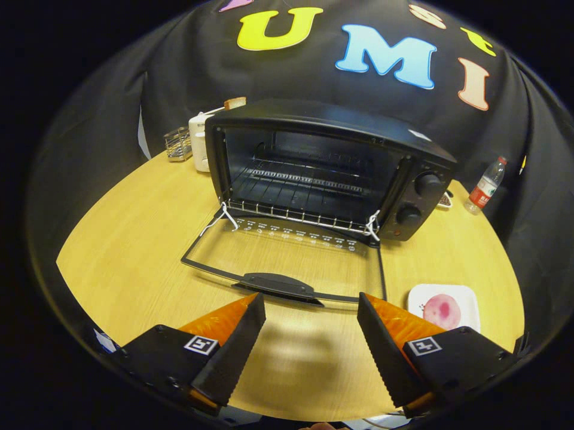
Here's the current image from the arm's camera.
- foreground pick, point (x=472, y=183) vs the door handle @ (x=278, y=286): door handle @ (x=278, y=286)
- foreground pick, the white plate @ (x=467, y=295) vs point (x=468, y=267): white plate @ (x=467, y=295)
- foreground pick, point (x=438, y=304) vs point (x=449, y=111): point (x=438, y=304)
